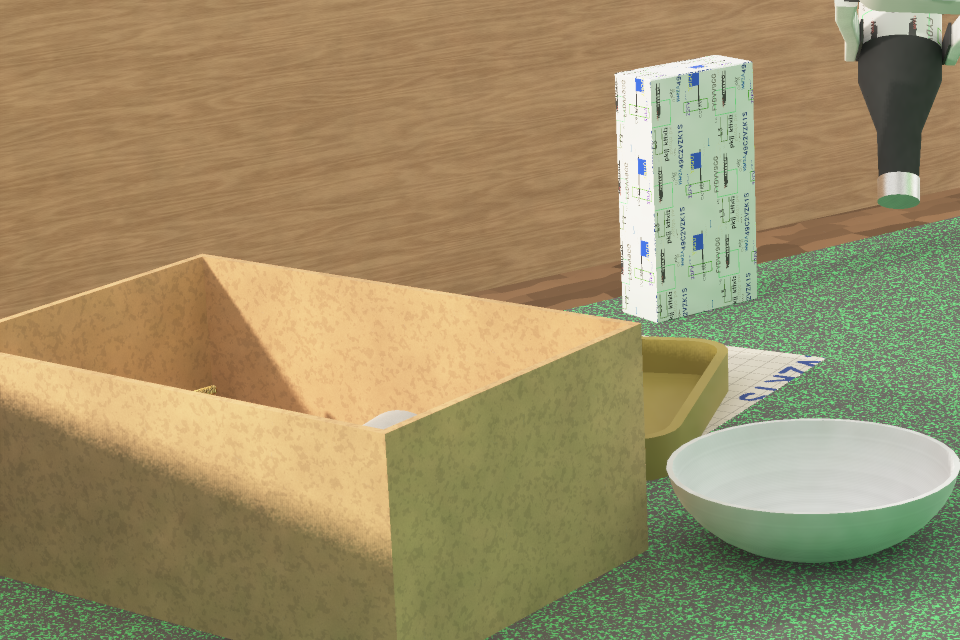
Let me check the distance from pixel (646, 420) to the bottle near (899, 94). Close to 0.45 m.
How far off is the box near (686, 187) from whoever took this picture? About 1.74 m from the camera.
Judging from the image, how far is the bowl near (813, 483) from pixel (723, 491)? Around 0.05 m, point to point.
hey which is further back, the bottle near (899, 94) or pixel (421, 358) It would be the bottle near (899, 94).
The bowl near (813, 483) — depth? 1.39 m.
